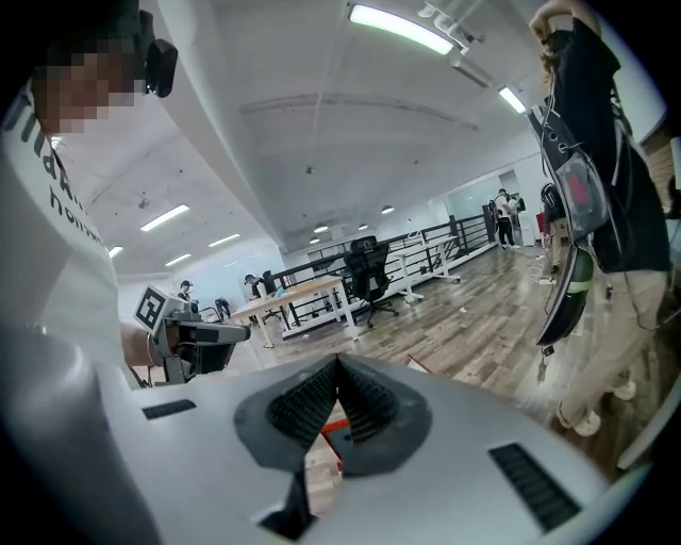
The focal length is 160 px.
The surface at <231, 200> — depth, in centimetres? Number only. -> 402.7
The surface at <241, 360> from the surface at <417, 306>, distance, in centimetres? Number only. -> 267.5
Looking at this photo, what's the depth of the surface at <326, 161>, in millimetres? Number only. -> 3403
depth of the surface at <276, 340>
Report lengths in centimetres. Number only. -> 244.6
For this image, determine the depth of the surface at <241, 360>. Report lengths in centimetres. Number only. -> 200.7
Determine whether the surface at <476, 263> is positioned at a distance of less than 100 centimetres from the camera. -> no
